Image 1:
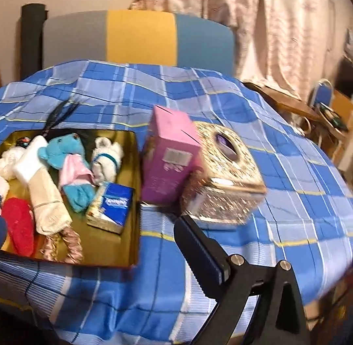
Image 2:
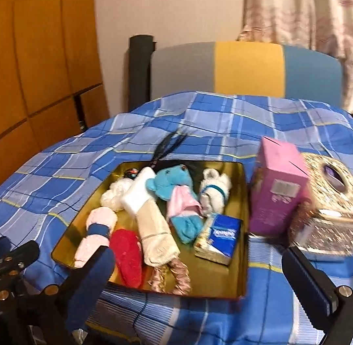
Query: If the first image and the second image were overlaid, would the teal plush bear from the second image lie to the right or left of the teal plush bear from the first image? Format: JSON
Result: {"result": "right"}
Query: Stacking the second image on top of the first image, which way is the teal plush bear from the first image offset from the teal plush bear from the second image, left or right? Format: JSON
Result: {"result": "left"}
